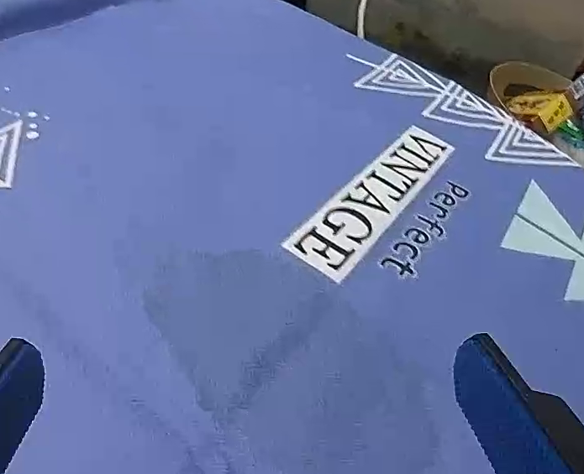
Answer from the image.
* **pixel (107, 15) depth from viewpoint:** 0.43m
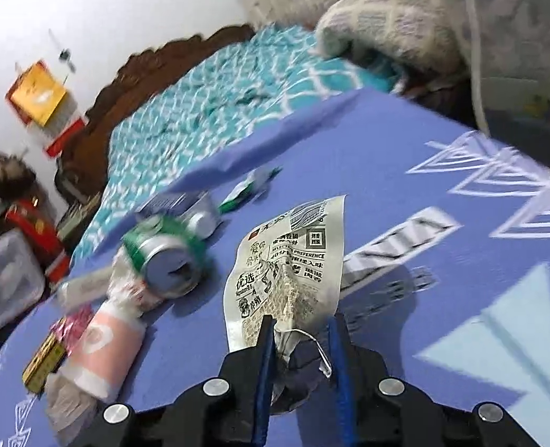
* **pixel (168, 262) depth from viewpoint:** 0.27m
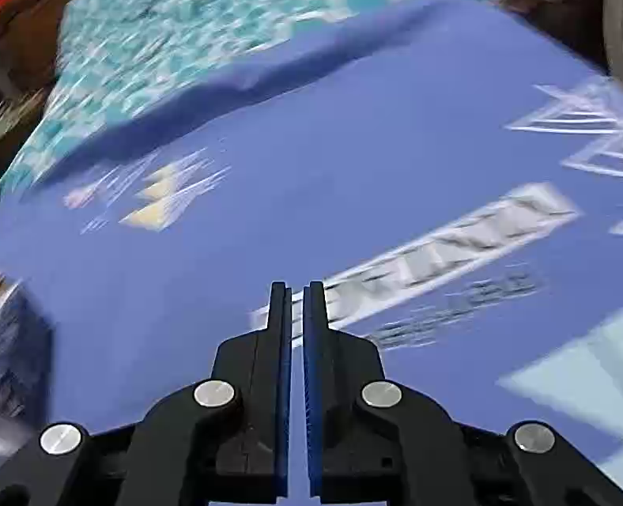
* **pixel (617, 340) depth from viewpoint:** 0.17m
